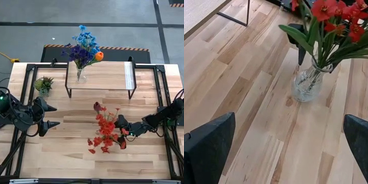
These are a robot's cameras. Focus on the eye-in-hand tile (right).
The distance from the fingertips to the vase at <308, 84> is 32.6 cm.
